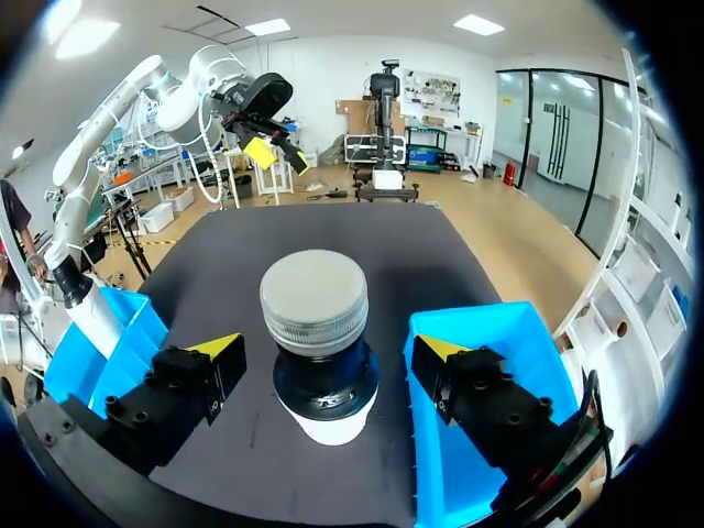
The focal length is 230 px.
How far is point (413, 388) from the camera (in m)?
0.208
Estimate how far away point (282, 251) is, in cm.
44.4
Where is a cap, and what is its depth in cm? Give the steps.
Pixel: (314, 290)
Edge pixels: (261, 303), (367, 303)
Apparent size = 367 - 261 = 106 px
Actual size ≈ 3.8 cm
Distance from the camera = focal length × actual size / apparent size = 230 × 3.8 / 106 = 8.2 cm
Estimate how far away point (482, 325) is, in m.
0.227
